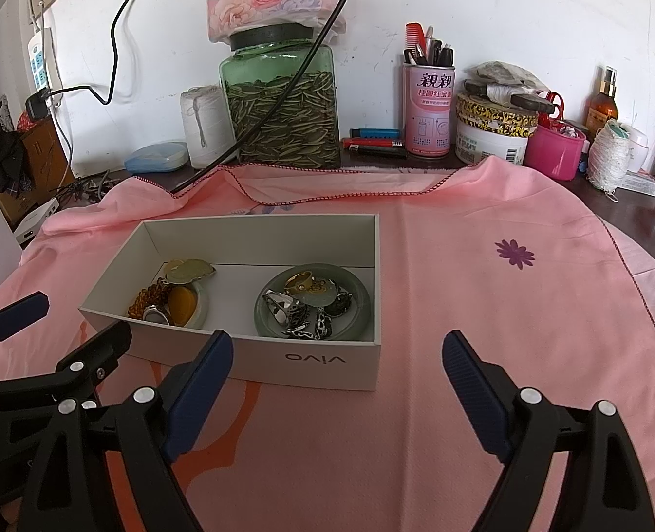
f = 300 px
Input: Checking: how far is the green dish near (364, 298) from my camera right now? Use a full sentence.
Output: The green dish near (364, 298) appears at a camera distance of 0.179m.
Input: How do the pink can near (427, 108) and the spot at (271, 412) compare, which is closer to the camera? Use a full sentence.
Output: Looking at the pink can near (427, 108) and the spot at (271, 412), the camera sits closer to the spot at (271, 412).
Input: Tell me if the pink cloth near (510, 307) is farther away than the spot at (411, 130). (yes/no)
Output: No.
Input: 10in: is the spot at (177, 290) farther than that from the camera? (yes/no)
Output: No.
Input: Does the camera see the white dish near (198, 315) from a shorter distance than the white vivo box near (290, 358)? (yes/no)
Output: No.
